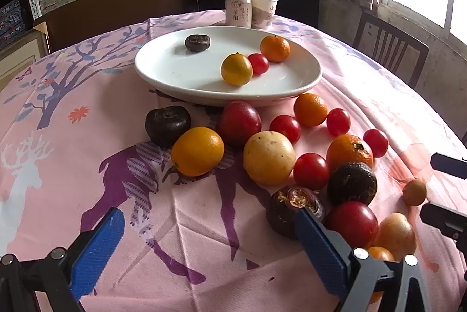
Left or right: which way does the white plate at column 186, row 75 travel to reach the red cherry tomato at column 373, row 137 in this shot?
right

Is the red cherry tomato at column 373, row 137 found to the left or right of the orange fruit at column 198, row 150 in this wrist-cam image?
right

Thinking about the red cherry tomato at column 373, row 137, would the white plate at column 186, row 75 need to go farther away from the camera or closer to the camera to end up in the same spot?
closer

